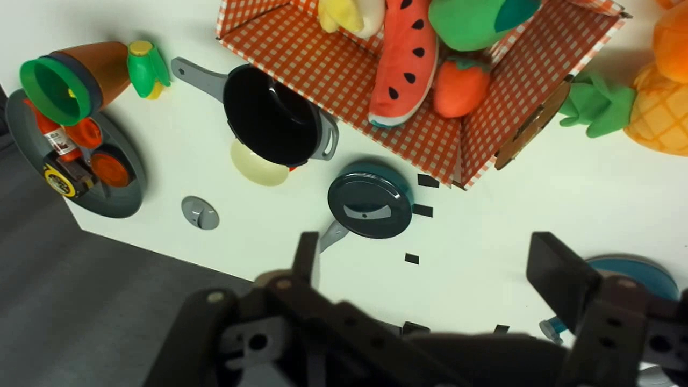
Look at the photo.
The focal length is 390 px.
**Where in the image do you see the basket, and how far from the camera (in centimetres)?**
x=344, y=81, 38.5 cm

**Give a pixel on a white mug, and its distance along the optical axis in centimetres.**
Not in frame.

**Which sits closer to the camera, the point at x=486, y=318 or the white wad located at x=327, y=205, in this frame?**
No white wad visible.

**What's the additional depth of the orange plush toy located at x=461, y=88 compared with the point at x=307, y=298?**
25.0 cm.

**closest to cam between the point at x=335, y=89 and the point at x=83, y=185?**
The point at x=335, y=89.

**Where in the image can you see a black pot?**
x=271, y=115

